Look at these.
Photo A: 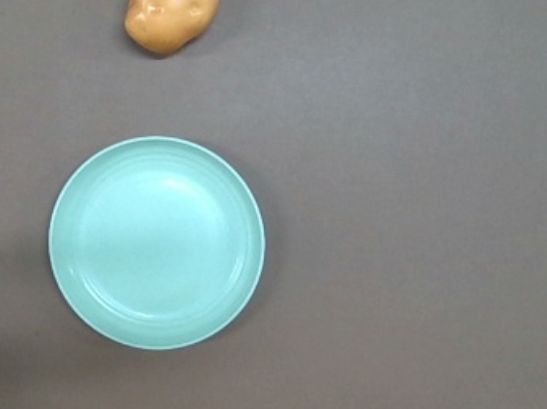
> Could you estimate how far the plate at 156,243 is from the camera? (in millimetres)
about 584 millimetres
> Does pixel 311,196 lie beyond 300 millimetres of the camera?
yes
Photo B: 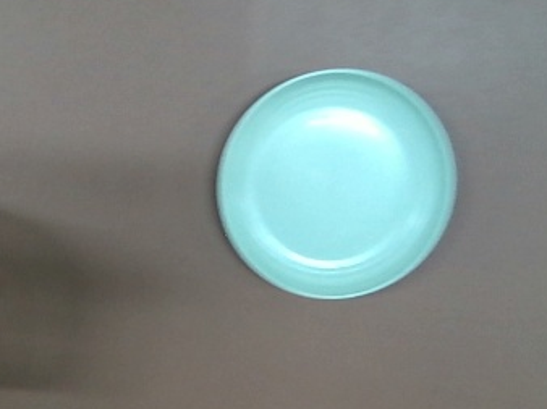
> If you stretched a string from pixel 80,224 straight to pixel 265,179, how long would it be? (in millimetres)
about 178 millimetres
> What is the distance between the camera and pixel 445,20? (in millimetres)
about 549 millimetres
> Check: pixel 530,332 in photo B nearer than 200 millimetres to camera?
no
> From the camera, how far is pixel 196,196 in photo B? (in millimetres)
about 569 millimetres
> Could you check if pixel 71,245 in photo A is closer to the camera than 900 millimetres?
yes
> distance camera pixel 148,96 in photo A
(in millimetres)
about 579 millimetres
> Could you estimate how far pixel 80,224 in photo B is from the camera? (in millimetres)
about 570 millimetres
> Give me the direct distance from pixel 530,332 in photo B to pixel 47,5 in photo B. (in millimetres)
about 527 millimetres
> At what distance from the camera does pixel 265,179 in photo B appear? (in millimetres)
about 560 millimetres
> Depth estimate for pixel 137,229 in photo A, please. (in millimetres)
about 581 millimetres
